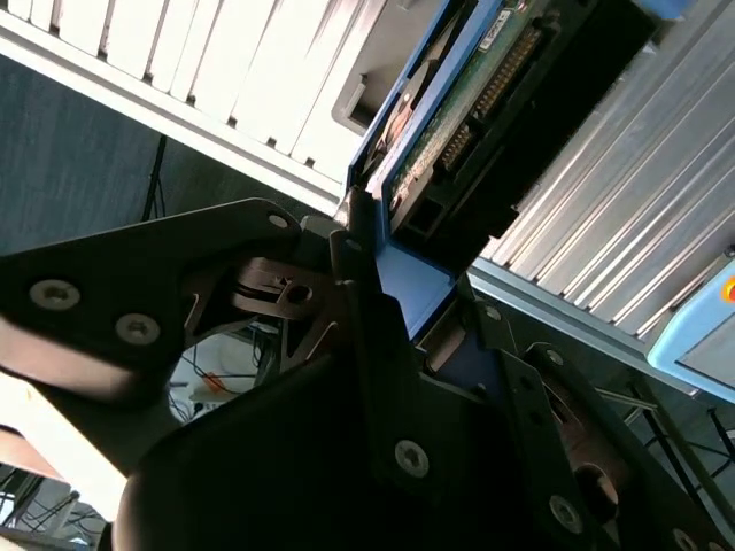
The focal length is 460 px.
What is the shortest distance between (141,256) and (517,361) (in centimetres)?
7.9

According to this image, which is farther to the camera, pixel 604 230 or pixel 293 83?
pixel 604 230

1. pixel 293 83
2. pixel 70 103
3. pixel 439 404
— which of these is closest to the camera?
pixel 439 404

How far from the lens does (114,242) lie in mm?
81

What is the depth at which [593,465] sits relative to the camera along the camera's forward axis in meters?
0.100

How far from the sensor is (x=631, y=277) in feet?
1.646

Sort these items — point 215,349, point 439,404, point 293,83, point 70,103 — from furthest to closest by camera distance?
1. point 215,349
2. point 70,103
3. point 293,83
4. point 439,404

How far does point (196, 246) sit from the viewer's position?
90 mm

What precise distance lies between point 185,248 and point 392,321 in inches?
1.70

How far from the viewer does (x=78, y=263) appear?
0.244ft

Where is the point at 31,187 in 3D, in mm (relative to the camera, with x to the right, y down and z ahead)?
(-951, -243, 1278)

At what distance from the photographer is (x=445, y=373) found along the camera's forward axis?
0.392 ft

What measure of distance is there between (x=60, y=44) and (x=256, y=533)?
0.468 meters

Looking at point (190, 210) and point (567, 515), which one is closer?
point (567, 515)

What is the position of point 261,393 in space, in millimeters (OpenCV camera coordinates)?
(-17, 19, 71)

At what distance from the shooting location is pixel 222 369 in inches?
57.37

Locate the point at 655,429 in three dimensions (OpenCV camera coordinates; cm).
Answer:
(101.4, 55.1, 157.8)

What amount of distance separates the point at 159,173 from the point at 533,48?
1187 millimetres

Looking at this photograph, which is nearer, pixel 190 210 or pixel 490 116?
pixel 490 116

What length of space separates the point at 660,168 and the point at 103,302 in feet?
1.652

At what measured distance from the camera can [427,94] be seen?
0.152m

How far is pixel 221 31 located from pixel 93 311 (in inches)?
15.04

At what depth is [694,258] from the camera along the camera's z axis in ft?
1.607
